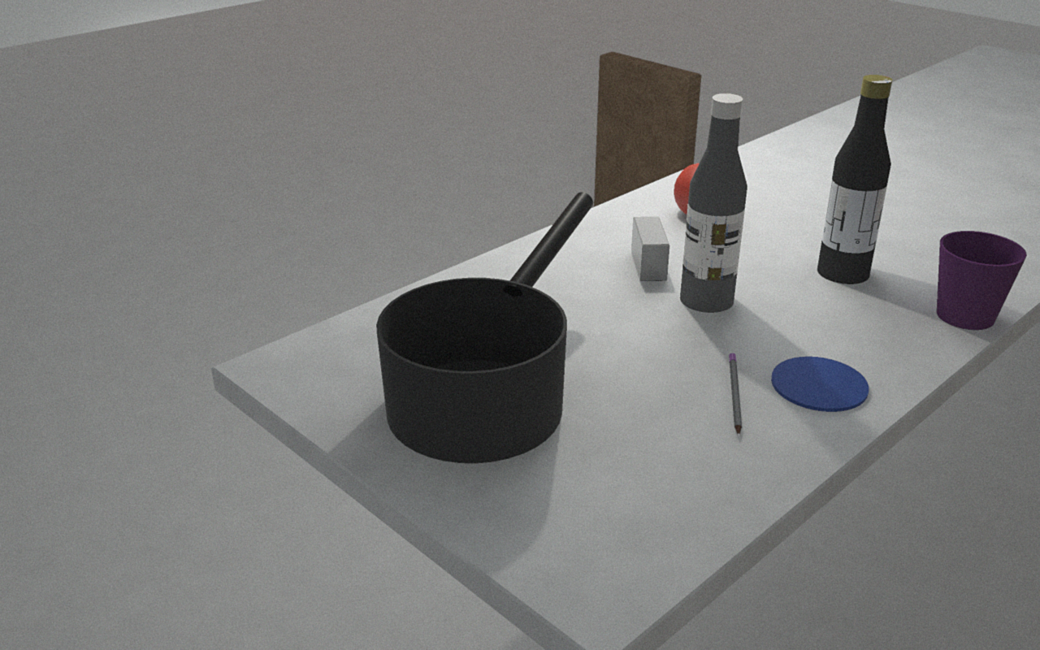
How far does the pencil @ (x=735, y=393) lie from the point of view of this shot? Give it in cm.
95.7

How far does the bottle @ (x=858, y=190) extend at its longest? Give it in cm.
23.5

What is the length of the cup @ (x=973, y=283) at its widest or tallest, whichever is longer? Give it in cm.
10.8

